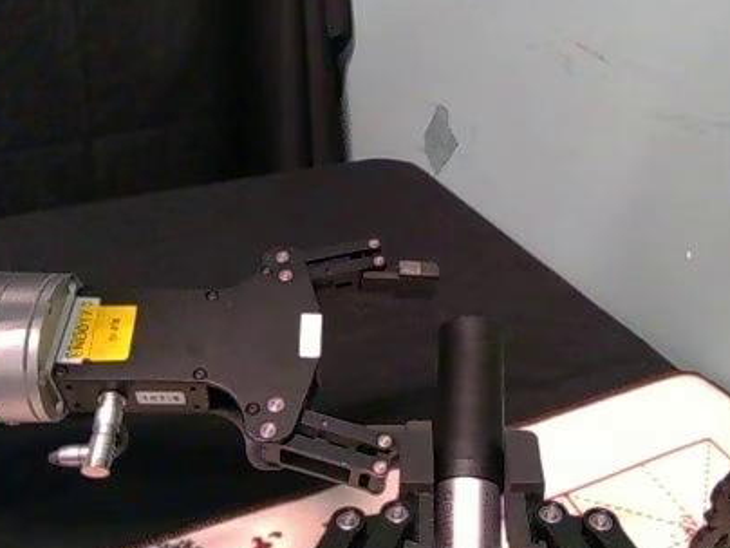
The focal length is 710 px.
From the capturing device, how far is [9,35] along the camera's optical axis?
2.534 ft

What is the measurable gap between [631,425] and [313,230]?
13.05 inches

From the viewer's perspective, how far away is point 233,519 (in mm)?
369

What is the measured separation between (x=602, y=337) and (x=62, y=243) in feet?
1.48

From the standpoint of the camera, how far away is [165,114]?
2.906 ft

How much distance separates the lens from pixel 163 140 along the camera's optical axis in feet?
2.95

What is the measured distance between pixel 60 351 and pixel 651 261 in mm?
367

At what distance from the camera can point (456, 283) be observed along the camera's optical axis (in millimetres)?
556

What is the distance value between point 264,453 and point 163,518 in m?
0.14

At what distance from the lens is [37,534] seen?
366mm

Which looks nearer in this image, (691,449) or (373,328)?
(691,449)

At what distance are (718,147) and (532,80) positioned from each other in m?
0.19

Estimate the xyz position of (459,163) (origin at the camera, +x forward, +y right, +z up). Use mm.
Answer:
(691, 94, 109)

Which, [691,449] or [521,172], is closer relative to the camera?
[691,449]

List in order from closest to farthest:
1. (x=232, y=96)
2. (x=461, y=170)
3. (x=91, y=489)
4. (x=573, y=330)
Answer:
(x=91, y=489) < (x=573, y=330) < (x=461, y=170) < (x=232, y=96)

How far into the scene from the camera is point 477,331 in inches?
6.77

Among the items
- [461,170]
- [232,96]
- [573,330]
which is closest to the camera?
[573,330]

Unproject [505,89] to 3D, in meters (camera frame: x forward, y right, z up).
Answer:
(0.591, 0.120, 0.158)

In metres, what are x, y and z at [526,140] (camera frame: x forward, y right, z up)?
(0.579, 0.135, 0.112)

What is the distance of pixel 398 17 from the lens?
74.5cm

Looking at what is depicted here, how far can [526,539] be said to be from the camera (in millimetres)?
146

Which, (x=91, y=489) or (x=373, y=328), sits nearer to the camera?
(x=91, y=489)

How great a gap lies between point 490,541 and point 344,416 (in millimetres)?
282
